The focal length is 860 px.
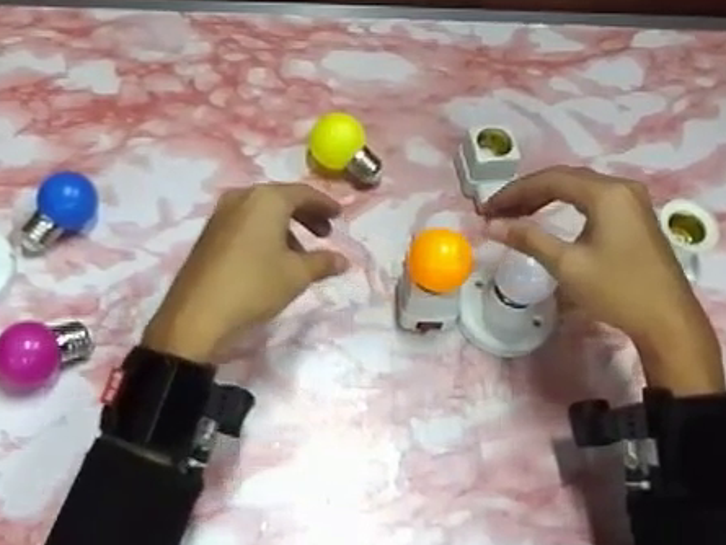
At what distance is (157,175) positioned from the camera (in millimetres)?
684

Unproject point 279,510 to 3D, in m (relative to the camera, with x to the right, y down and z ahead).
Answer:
(-0.055, 0.153, 0.563)

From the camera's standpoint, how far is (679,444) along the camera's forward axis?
485 mm

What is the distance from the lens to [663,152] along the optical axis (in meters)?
0.750

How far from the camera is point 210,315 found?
488 mm

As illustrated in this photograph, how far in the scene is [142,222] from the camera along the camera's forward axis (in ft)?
2.163

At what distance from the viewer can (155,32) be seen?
756 mm

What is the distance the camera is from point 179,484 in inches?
19.40

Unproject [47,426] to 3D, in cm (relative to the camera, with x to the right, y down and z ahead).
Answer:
(-21.1, 10.2, 57.3)

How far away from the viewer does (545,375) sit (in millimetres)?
632

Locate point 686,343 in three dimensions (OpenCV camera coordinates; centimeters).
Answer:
(18.4, 4.0, 49.9)

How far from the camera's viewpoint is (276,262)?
0.515m
